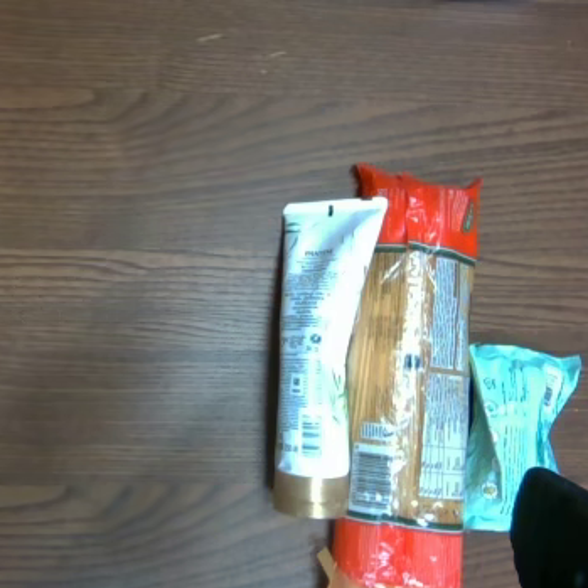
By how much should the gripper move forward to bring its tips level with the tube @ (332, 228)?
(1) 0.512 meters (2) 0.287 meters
(2)
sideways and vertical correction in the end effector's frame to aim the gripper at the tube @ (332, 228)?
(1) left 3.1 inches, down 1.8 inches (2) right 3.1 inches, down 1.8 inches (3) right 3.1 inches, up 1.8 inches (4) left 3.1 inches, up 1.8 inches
(2)
